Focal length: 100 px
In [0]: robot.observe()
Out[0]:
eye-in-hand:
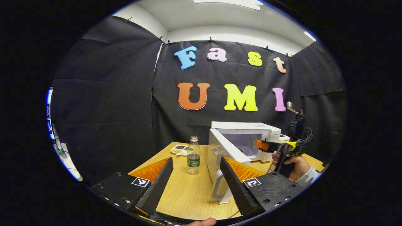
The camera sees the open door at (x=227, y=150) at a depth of 212mm.
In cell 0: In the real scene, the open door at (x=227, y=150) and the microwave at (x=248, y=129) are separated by 294mm, point to point.
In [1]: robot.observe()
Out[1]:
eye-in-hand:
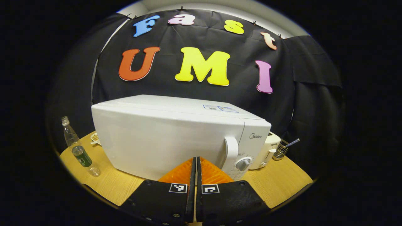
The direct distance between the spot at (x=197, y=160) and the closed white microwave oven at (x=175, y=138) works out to 51mm.
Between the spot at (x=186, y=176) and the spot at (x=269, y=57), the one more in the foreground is the spot at (x=186, y=176).
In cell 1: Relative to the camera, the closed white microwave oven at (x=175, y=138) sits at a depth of 151mm.
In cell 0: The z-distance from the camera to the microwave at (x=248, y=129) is 448mm.
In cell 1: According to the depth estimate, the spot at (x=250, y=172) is 277mm from the camera.
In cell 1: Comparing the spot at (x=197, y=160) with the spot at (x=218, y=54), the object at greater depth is the spot at (x=218, y=54).
